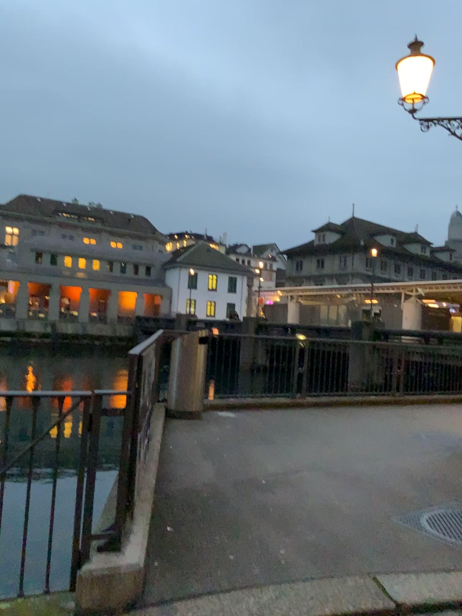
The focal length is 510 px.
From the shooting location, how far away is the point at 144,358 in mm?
2699

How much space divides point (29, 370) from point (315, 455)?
3327mm

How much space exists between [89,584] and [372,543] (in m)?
1.78

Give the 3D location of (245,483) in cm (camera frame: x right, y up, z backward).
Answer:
(12, -146, -409)

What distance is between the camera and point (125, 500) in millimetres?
2766

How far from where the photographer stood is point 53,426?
8.07 ft

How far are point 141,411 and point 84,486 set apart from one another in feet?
1.54

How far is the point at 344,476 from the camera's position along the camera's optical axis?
443 cm

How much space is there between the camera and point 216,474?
4.28m

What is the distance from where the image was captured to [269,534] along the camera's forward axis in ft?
10.7

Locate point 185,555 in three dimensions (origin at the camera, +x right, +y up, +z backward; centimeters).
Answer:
(-26, -145, -292)

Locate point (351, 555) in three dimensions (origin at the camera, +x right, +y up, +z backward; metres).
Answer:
(0.72, -1.52, -3.05)

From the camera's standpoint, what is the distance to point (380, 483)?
4312 millimetres

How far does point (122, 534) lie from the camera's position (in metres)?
2.71

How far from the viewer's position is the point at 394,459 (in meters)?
4.91
